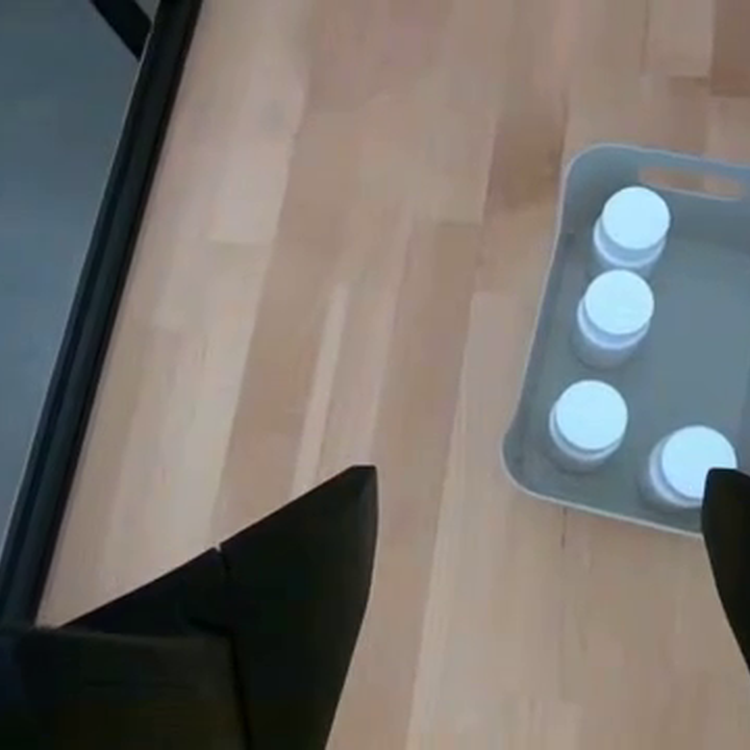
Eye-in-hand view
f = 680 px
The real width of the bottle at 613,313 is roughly 3.9 centimeters.
